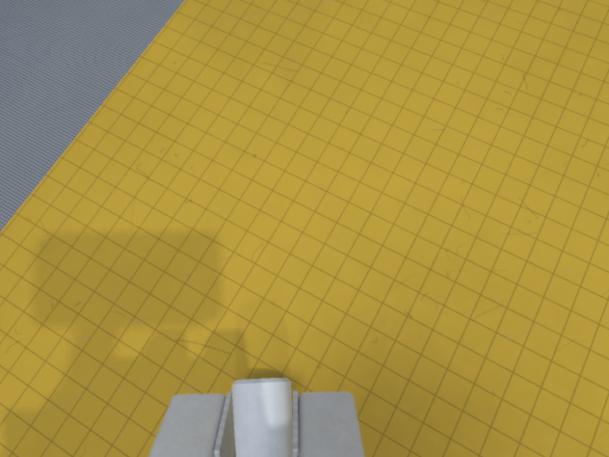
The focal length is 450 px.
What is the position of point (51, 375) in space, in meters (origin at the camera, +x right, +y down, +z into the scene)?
(-0.116, 0.067, 0.206)

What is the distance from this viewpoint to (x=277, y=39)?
0.261m

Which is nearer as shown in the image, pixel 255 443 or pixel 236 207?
pixel 255 443

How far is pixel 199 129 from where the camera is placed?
9.63 inches

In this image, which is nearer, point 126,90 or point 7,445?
point 7,445

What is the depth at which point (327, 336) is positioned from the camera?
20.4 cm

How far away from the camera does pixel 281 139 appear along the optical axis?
23.9cm

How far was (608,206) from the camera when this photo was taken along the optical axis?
21.6cm

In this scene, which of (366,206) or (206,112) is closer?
(366,206)

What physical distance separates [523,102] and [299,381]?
0.182m

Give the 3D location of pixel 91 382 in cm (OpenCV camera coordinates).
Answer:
(-9.7, 7.0, 20.4)

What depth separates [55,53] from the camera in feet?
4.695

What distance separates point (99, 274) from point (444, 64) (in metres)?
0.212

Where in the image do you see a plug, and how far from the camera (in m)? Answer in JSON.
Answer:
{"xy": [262, 418], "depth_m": 0.171}

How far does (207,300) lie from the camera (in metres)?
0.213

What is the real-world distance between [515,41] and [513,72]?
0.021m

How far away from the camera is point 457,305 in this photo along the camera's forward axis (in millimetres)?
205

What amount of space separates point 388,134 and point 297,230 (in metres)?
0.071
